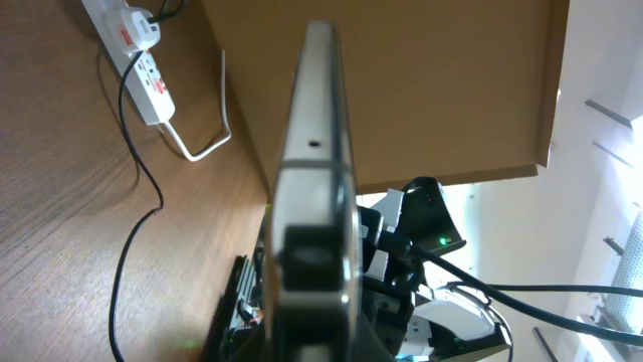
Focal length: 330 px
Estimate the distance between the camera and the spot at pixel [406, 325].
That's 9.1 inches.
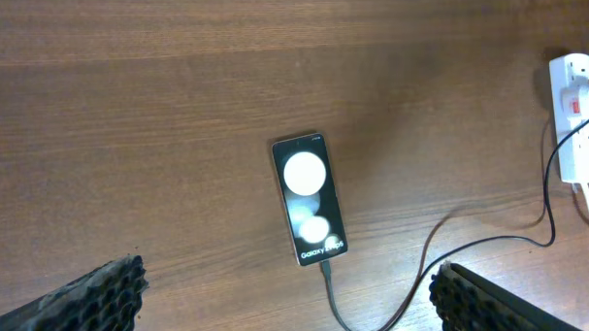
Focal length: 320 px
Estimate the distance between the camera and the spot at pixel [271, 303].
That's 15.9 inches.
